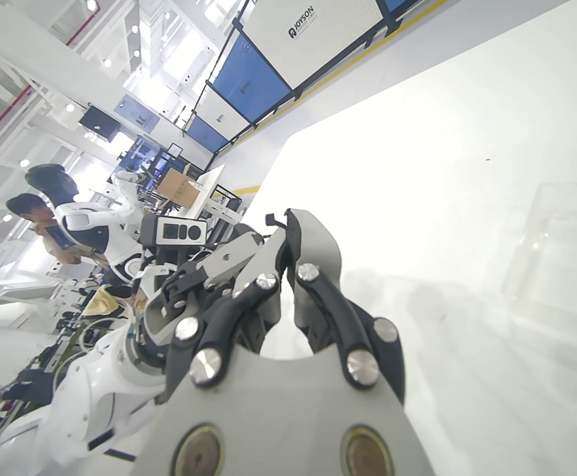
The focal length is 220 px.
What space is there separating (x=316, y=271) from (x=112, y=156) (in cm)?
574.2

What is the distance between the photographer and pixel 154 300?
0.550ft

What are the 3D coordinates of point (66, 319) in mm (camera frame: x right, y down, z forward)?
(-4130, 1689, 3608)

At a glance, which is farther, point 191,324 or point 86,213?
point 86,213

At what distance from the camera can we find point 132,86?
13.404ft

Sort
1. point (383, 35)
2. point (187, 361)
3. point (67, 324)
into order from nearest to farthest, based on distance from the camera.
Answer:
1. point (187, 361)
2. point (383, 35)
3. point (67, 324)

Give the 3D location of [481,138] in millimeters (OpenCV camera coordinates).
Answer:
(224, -105, 243)

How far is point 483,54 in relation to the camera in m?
0.295

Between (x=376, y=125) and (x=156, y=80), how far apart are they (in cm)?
569.7

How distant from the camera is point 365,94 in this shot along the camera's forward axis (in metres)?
1.665

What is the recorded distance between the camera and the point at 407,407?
176mm

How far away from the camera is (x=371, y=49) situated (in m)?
1.928

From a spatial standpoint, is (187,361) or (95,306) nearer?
(187,361)

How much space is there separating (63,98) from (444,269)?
5.991m

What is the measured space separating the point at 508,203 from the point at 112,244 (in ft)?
6.498

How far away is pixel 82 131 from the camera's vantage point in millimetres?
3889

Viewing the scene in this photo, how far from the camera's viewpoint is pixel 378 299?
239mm

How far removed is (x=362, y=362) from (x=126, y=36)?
20.274ft

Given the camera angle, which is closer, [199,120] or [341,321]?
[341,321]

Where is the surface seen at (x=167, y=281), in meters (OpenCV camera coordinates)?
(-0.095, 0.042, 0.153)

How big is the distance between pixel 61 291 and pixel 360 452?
585.0cm

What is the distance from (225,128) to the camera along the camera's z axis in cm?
419.1

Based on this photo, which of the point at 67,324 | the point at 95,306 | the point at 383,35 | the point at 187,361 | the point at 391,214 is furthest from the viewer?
the point at 67,324
